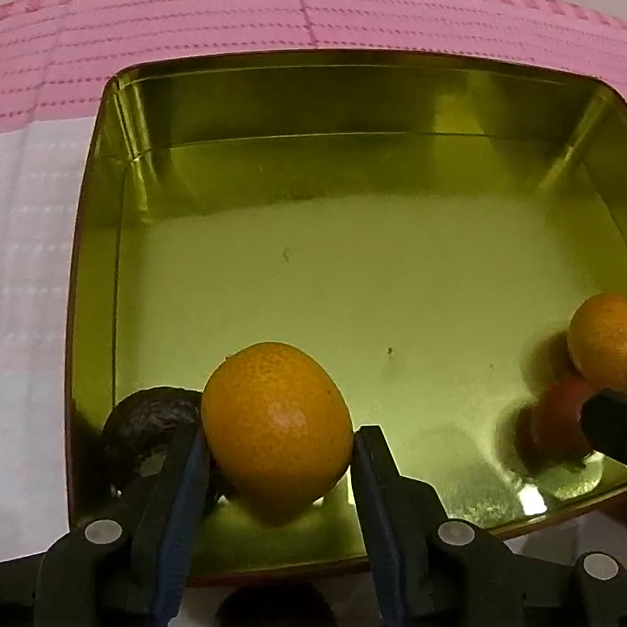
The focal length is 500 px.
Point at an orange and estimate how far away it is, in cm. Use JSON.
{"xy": [278, 421], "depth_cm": 10.6}
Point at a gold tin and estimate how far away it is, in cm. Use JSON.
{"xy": [193, 101], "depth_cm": 18.7}
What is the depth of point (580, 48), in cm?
28.6
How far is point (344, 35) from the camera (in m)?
0.262
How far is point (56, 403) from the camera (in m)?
0.159
